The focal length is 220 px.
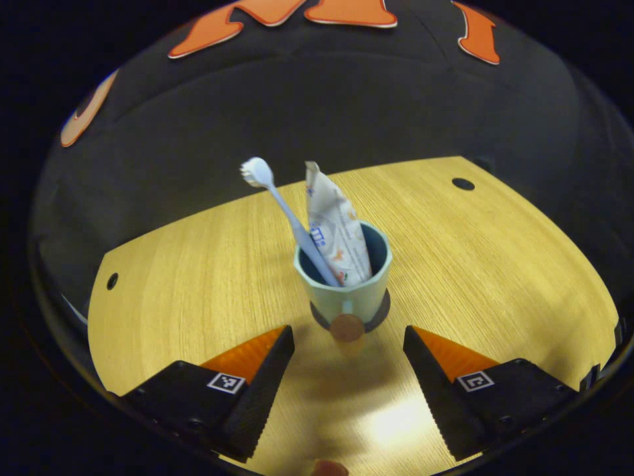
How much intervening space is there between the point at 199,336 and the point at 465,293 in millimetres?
367

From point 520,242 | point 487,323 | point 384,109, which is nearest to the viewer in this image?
point 487,323

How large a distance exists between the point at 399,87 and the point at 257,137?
30.8cm

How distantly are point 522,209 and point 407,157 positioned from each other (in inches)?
12.01

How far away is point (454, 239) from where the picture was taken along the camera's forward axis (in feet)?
0.87

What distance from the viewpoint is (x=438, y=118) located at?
1.142ft

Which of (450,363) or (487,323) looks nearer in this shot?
(450,363)

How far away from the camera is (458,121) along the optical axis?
0.35 meters

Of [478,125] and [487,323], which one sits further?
[478,125]

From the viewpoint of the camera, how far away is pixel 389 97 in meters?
0.32

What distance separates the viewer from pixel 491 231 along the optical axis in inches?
10.10

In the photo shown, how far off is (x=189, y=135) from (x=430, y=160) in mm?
555

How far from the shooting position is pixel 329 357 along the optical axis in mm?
191

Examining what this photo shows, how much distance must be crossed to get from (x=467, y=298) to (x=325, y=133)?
0.40 metres

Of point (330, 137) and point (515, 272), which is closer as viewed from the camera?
point (515, 272)

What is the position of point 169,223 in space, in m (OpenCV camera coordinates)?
(-0.405, -0.047, 0.471)

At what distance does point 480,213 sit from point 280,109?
16.54 inches

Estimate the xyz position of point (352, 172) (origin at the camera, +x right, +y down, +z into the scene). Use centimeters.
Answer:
(7.7, -16.8, 44.8)

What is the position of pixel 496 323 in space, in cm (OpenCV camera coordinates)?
(20.7, 11.6, 16.1)

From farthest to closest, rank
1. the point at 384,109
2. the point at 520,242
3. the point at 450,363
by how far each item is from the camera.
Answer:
the point at 384,109
the point at 520,242
the point at 450,363

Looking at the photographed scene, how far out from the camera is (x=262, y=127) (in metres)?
0.34

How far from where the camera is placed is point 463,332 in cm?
17.0

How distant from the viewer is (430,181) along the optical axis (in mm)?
377
